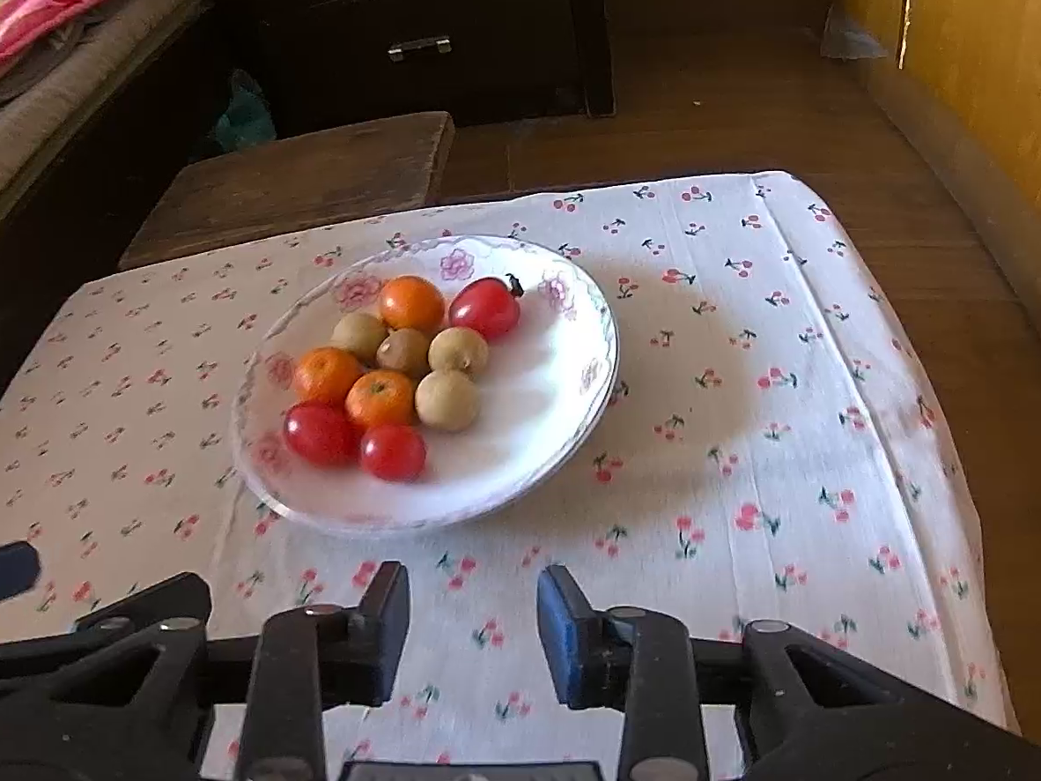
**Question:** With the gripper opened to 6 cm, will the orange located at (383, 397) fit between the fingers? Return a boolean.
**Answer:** True

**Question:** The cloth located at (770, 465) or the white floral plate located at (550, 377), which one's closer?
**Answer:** The cloth, by the look of it.

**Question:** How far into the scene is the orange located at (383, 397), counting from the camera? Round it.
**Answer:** 30 cm or so.

